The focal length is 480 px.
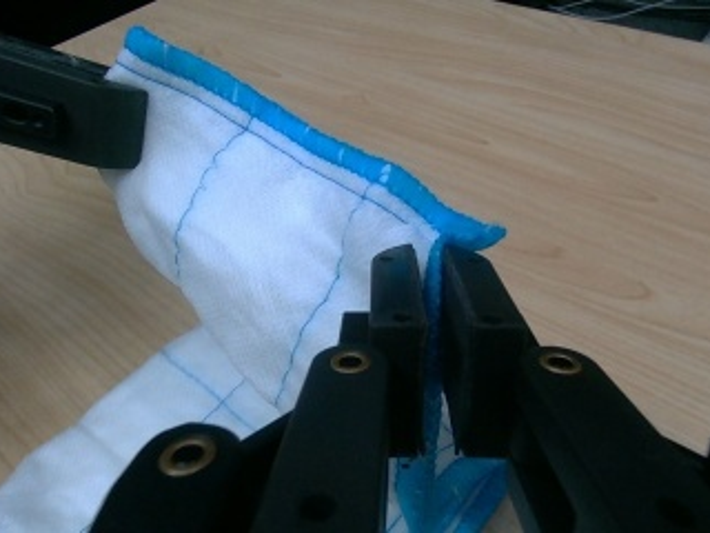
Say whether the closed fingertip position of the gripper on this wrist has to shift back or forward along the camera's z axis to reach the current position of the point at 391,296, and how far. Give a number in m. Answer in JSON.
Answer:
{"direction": "back", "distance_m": 0.031}

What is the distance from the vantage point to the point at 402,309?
77 millimetres

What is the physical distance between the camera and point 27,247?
27.6 cm

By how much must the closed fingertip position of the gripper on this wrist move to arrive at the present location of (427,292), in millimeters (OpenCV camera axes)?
(0, -1, -15)

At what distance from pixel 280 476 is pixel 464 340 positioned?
3.6 cm

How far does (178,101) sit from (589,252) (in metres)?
0.191

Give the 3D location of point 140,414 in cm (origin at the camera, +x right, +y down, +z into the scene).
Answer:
(-8.4, 5.8, 19.4)

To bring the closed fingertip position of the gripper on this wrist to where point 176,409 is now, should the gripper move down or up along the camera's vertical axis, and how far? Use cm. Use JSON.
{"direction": "down", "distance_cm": 5.0}

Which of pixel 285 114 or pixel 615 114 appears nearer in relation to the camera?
pixel 285 114

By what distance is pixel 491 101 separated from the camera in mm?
319

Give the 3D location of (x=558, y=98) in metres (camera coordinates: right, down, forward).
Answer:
(0.135, -0.112, 0.313)

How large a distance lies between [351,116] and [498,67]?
11.7cm

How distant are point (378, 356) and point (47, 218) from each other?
0.291 m

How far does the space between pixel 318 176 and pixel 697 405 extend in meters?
0.168

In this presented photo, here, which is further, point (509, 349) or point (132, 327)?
point (132, 327)

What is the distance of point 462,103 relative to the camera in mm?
322

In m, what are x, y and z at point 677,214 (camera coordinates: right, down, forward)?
(0.164, -0.026, 0.235)

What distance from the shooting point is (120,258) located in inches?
10.31

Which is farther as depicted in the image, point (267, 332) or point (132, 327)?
point (132, 327)

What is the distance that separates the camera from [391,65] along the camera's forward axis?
0.365 meters

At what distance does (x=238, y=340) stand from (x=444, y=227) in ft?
0.171

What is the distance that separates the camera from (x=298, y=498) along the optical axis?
4.8 centimetres

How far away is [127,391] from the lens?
0.202 metres

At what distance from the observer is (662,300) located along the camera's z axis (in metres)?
0.204

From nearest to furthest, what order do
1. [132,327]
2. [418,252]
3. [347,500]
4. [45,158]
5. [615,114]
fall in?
1. [347,500]
2. [418,252]
3. [132,327]
4. [615,114]
5. [45,158]

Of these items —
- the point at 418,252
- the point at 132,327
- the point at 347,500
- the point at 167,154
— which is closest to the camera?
the point at 347,500

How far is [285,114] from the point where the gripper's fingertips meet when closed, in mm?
53
